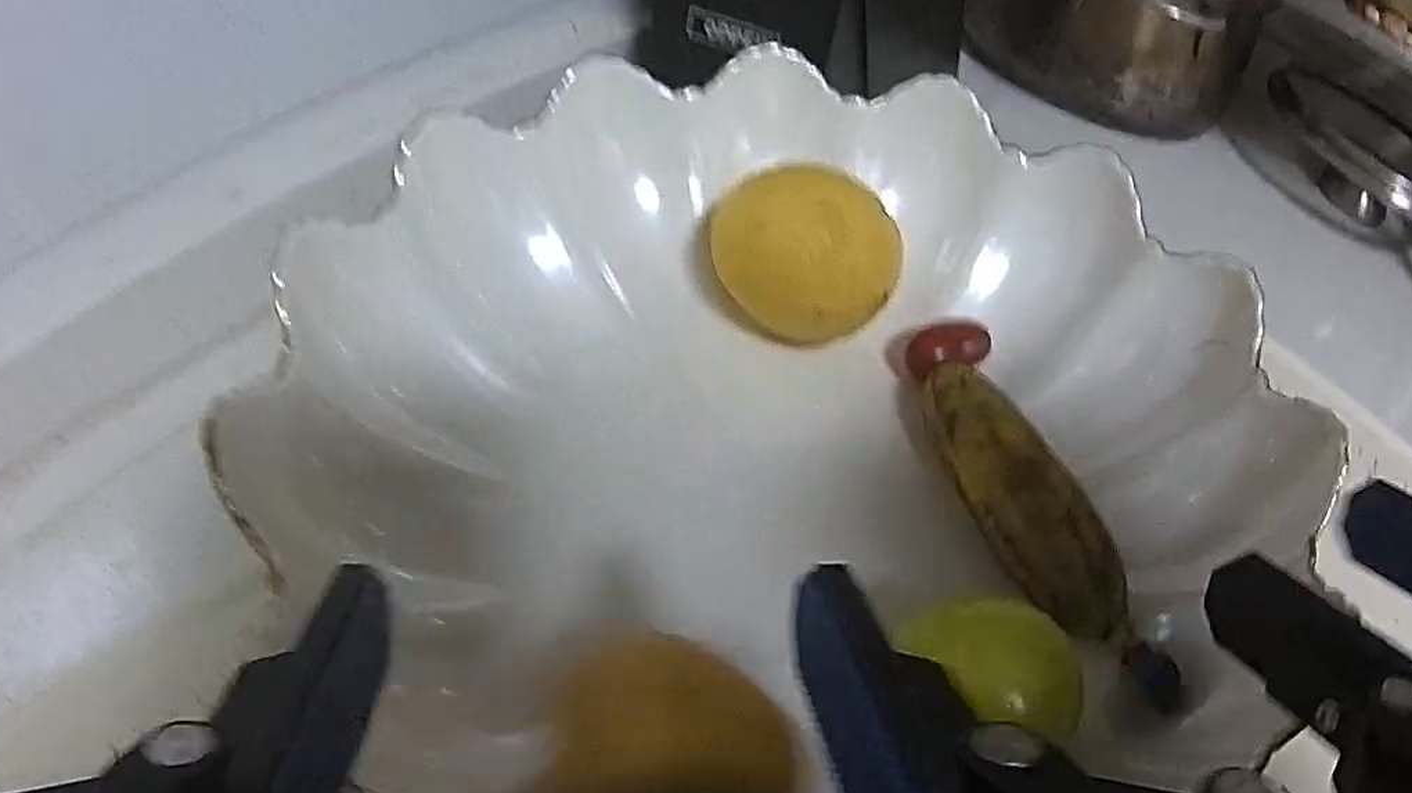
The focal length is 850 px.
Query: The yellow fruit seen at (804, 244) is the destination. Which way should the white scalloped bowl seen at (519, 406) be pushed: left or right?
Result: right
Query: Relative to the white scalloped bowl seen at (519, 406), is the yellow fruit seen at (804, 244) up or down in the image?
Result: up
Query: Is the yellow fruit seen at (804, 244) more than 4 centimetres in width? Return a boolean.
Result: true
